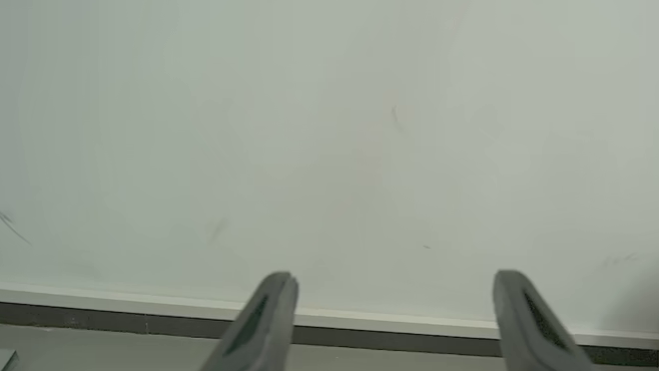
**If I'm looking through this camera, how far away is the surface at <479, 314>?
Options: 72.4 cm | 35.4 cm | 17.3 cm**
72.4 cm

**Which is farther away in this picture, the surface at <392, 332> or the surface at <452, 0>?
Options: the surface at <392, 332> | the surface at <452, 0>**
the surface at <392, 332>

**Need depth of the surface at <398, 133> from the camera.
Options: 109.6 cm | 60.1 cm**
60.1 cm

**What is the depth value of the surface at <340, 34>?
Options: 12.7 cm | 20.8 cm | 55.5 cm | 34.0 cm**
55.5 cm

**Estimate the camera's range to the surface at <348, 262>.
Options: 96.2 cm | 68.5 cm**
68.5 cm

